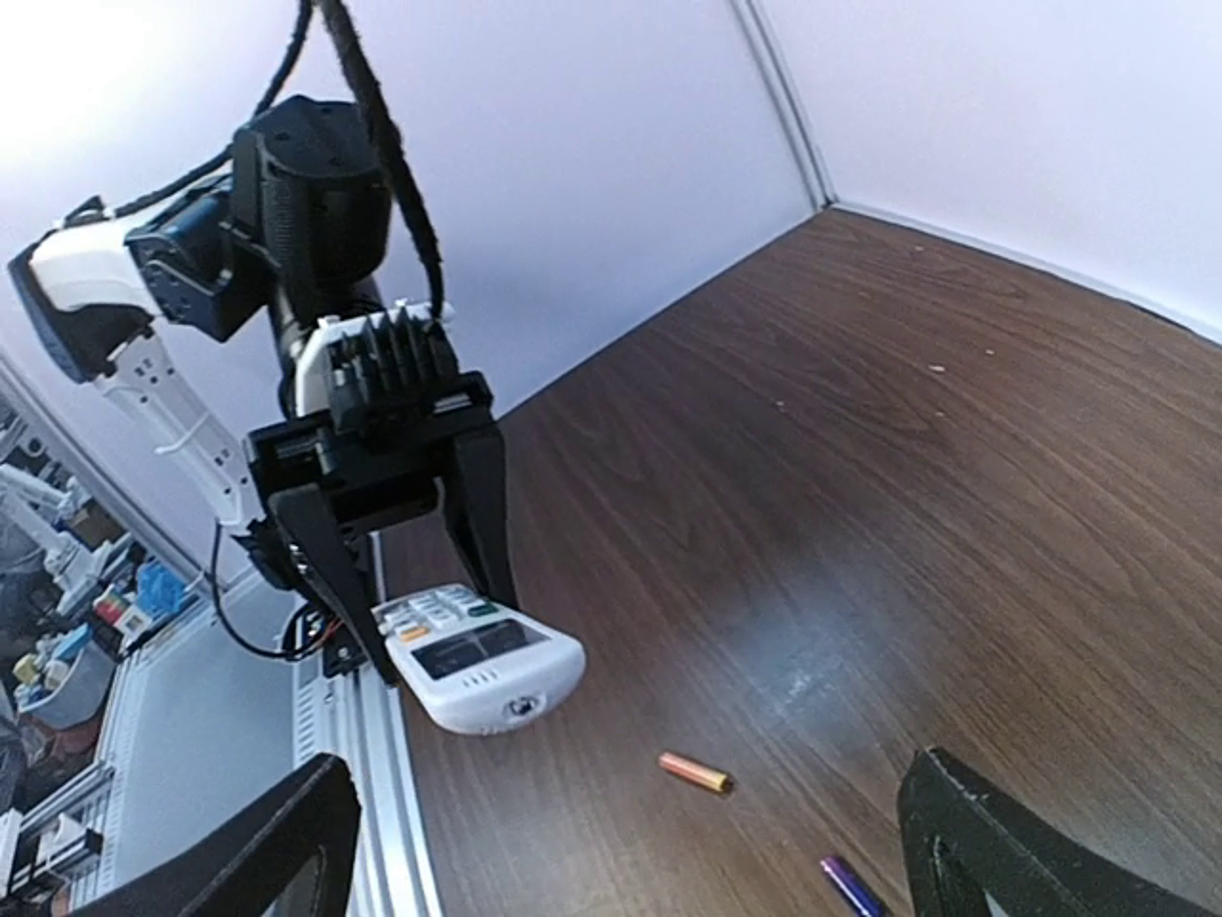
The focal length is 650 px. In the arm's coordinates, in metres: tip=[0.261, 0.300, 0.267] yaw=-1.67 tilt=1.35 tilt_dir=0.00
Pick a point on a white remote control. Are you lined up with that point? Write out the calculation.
White remote control: at (482, 663)
Where the gripper would land if it went straight down: below the picture
Error right in the picture ≈ -0.056 m
Error up in the picture ≈ 0.059 m
Picture right, in the arm's axes = (cos(yaw), sin(yaw)) = (cos(-1.67), sin(-1.67)) = (-0.099, -0.995)
Picture up, in the arm's axes = (-sin(yaw), cos(yaw)) = (0.995, -0.099)
Move = error right × picture right + error up × picture up = -0.056 × (-0.099, -0.995) + 0.059 × (0.995, -0.099) = (0.064, 0.050) m
Goal = tip + move = (0.261, 0.300) + (0.064, 0.050) = (0.325, 0.350) m
Distance to move = √(0.064² + 0.050²) = 0.081 m
Lined up (within 0.02 m)? 0.081 ≥ 0.02, so no
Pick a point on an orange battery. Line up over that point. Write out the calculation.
Orange battery: at (684, 768)
Where the gripper would land if it went straight down: below the picture
Error right in the picture ≈ -0.078 m
Error up in the picture ≈ 0.123 m
Picture right, in the arm's axes = (cos(yaw), sin(yaw)) = (cos(-1.67), sin(-1.67)) = (-0.099, -0.995)
Picture up, in the arm's axes = (-sin(yaw), cos(yaw)) = (0.995, -0.099)
Move = error right × picture right + error up × picture up = -0.078 × (-0.099, -0.995) + 0.123 × (0.995, -0.099) = (0.130, 0.065) m
Goal = tip + move = (0.261, 0.300) + (0.130, 0.065) = (0.391, 0.365) m
Distance to move = √(0.130² + 0.065²) = 0.145 m
Lined up already (within 0.02 m)? 0.145 ≥ 0.02, so no
